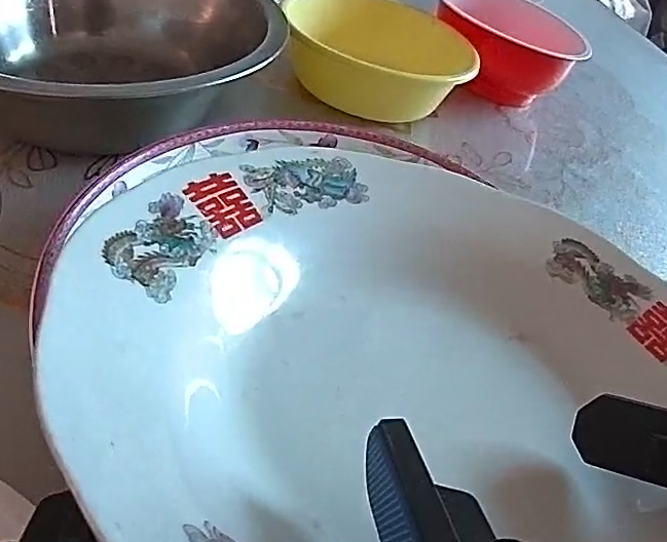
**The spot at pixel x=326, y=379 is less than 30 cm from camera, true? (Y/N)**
Y

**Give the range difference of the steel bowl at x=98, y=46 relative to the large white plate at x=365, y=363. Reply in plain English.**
Subtracting the depth of the large white plate at x=365, y=363 from that of the steel bowl at x=98, y=46 gives 12.3 cm.

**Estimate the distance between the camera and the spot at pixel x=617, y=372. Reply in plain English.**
Measured from the camera, the spot at pixel x=617, y=372 is 18.2 cm away.

